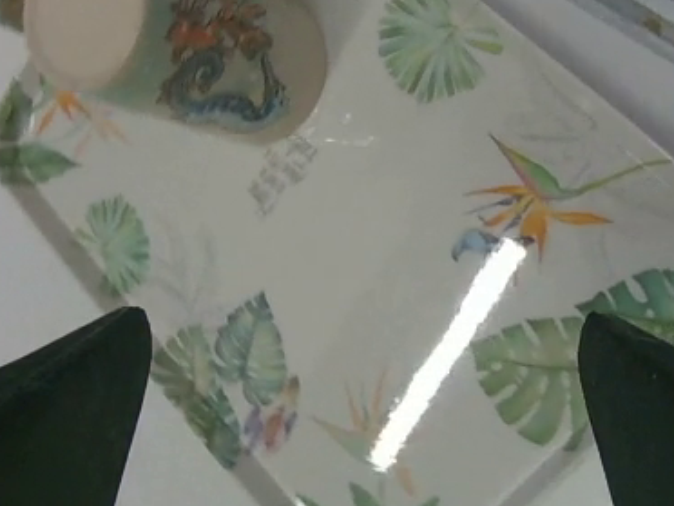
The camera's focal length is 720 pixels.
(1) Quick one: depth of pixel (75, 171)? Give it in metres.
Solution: 0.516
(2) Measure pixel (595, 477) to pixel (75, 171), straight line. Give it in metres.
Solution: 0.394
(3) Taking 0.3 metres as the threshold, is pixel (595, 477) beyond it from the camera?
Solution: yes
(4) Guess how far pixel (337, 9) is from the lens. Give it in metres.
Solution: 0.413
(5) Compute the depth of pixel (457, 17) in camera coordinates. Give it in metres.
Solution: 0.380
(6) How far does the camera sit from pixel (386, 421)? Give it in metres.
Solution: 0.409
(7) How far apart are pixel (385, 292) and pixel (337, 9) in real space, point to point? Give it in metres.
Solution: 0.166
